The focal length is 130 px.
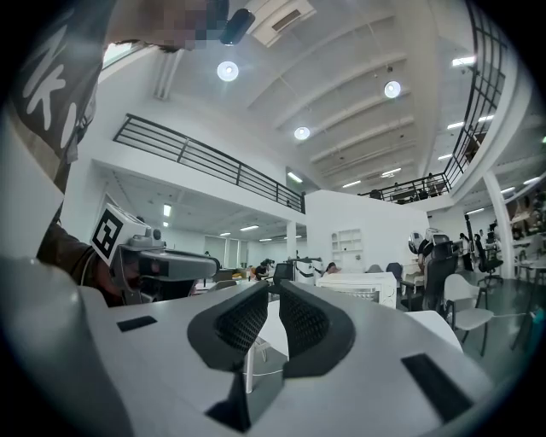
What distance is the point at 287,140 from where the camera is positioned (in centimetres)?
547.9

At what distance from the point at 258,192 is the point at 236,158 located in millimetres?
1253

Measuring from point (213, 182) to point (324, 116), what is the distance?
16.701 feet

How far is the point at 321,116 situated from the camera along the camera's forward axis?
14.192 feet

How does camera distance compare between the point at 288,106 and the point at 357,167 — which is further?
the point at 357,167

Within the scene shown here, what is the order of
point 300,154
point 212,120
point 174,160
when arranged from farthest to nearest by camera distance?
point 300,154, point 212,120, point 174,160

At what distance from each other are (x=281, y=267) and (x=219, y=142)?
3924 mm

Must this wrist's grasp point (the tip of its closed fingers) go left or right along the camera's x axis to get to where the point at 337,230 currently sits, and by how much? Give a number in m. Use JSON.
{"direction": "right", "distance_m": 2.099}

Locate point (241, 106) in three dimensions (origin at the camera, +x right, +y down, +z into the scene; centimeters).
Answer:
(-118.7, -415.9, 384.8)

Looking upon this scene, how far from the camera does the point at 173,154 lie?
230.2cm

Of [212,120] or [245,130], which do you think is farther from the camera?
[245,130]

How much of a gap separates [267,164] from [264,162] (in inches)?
4.65

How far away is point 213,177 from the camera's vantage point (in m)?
2.678

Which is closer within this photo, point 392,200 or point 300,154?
point 392,200

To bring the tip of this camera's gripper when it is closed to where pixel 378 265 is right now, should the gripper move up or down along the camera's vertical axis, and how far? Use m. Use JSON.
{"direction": "down", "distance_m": 1.279}

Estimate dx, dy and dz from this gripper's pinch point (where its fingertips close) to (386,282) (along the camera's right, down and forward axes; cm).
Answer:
(52.9, 24.4, 33.9)

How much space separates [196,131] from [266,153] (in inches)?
100.56

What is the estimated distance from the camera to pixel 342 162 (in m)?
6.653

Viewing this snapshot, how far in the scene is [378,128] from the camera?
4150 mm

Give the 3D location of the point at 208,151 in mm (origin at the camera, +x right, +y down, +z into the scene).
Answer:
(-1677, -1711, 2904)

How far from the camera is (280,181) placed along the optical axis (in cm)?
489.1

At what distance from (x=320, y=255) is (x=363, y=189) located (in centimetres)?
686.9

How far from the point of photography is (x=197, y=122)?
278.3 centimetres

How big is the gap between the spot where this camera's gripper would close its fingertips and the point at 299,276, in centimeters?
351.6

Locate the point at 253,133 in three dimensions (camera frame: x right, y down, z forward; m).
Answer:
(-0.734, -3.102, 4.226)

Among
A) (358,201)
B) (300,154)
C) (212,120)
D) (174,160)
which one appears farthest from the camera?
(300,154)

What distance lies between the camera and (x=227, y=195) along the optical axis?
9.478 feet
